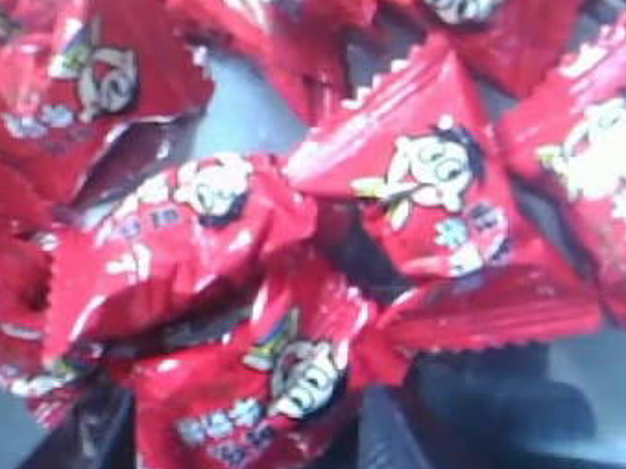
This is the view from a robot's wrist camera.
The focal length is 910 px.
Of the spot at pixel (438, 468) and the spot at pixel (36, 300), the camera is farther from the spot at pixel (36, 300).
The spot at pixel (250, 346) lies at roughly 4.7 inches from the camera.
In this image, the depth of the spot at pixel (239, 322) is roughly 5.0 inches.
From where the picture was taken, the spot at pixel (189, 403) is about 4.8 inches away.
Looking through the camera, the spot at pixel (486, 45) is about 4.8 inches away.
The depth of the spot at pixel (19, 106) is 4.7 inches.
